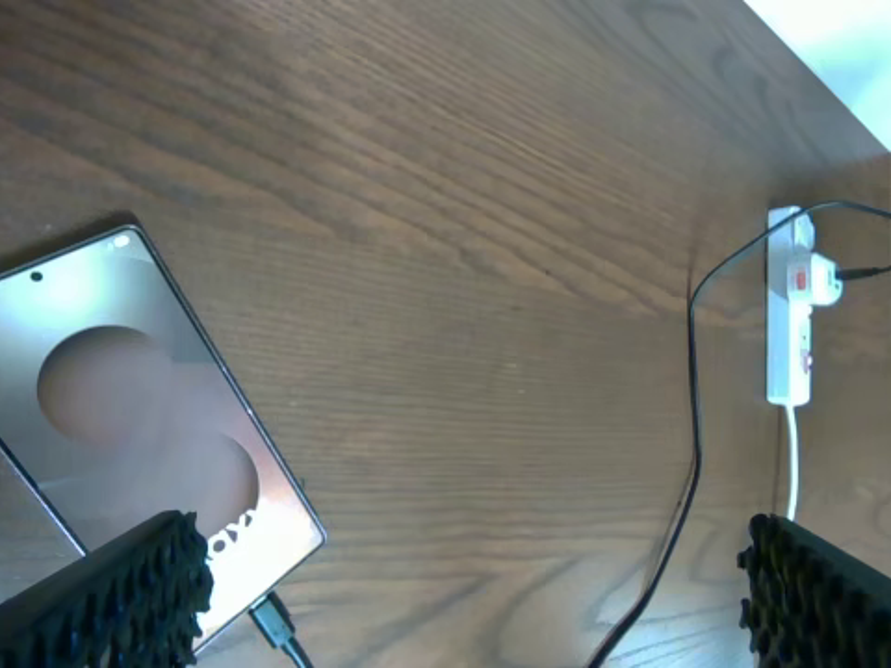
Which direction along the image's vertical axis must the gripper shift to point at the black plug?
down
Along the direction of approach, how far does the phone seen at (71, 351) lie ahead of the tips? Report lengths in centimeters. A rough figure will do. Leave out the unit.
12
Checking alignment with the phone: does the arm go left or right?
left
Along the tool's pointing axis, how far past the tip is the black plug? Report lengths in centimeters. A rough figure will do. Leave out the unit.
12
Could you tell me how far to the left or right the black plug is from the fingers? Report lengths in centimeters. A rough figure will do. Leave out the unit. Use signs: + is left.
+10
